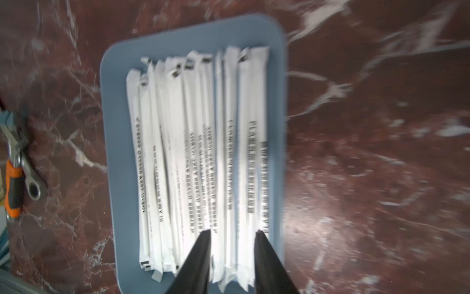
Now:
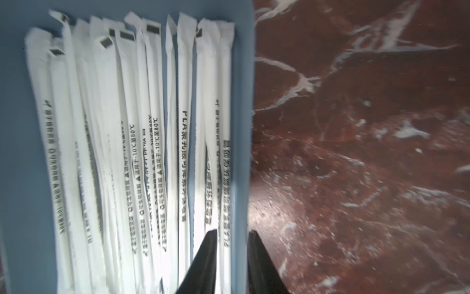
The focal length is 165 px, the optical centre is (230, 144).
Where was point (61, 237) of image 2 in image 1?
[143, 215]
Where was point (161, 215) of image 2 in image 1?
[212, 203]
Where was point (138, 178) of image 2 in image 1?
[195, 173]
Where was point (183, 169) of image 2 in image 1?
[230, 166]
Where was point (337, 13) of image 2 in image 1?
[365, 24]
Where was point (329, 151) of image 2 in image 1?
[363, 151]
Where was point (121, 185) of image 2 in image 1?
[183, 178]
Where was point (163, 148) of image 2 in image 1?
[214, 149]
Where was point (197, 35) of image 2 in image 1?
[239, 61]
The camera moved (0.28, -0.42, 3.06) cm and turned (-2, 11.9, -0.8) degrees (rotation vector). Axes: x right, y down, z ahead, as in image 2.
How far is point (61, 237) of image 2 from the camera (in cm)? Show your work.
Same point in image 1: (143, 215)
Lens distortion: small, but non-square pixels can throw off triangulation
Depth ≈ 14.9 cm
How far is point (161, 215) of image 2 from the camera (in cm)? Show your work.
Same point in image 1: (212, 203)
Lens distortion: small, but non-square pixels can throw off triangulation
Depth ≈ 14.3 cm
